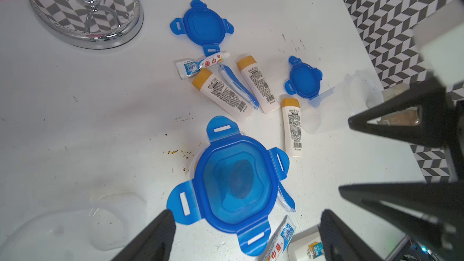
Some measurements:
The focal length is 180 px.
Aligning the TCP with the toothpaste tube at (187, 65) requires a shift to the left.
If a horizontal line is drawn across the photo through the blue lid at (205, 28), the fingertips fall below it.
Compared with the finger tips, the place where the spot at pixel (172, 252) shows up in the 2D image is lower.
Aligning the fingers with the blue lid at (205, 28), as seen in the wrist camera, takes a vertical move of 71 millimeters up.
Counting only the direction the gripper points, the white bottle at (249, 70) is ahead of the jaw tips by 304 millimeters.
